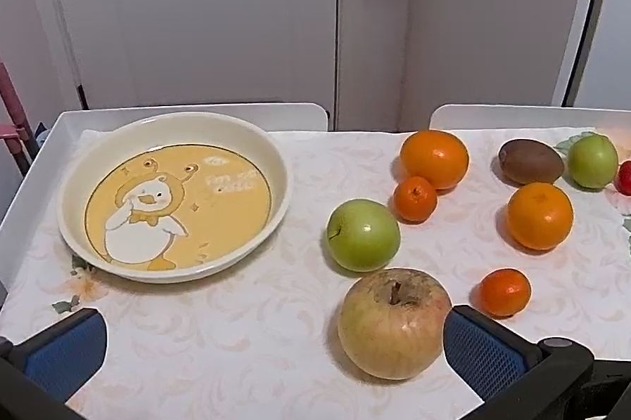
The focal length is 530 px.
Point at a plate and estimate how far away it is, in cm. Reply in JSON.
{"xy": [174, 196], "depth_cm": 45.6}
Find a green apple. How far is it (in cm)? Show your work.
Position in the image: (361, 234)
Opposite edges: (325, 235), (399, 235)
Apparent size = 399 - 325 = 74 px
Real size ~ 5.5 cm
Depth = focal length * real size / apparent size = 530 * 5.5 / 74 = 39.4 cm
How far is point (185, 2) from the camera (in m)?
1.305
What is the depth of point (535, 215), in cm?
38.2
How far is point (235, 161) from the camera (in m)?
0.488
